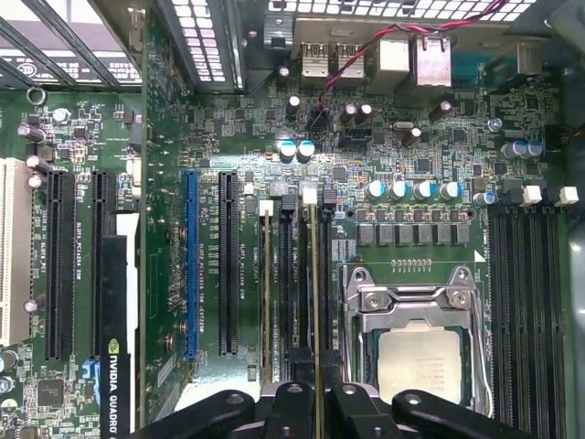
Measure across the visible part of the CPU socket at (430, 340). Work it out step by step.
True size ≈ 7.6 cm
Endpoints: (342, 340), (483, 340)
Size in pixels = 483 - 342 = 141 px
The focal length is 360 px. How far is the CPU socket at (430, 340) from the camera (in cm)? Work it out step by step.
Depth = focal length · true size / size in pixels = 360 · 7.6 / 141 = 19.4 cm
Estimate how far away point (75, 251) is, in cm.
17.8
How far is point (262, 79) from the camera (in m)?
0.190
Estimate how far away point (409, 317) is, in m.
0.185
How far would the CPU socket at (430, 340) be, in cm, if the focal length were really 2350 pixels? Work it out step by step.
Depth = focal length · true size / size in pixels = 2350 · 7.6 / 141 = 126.7 cm
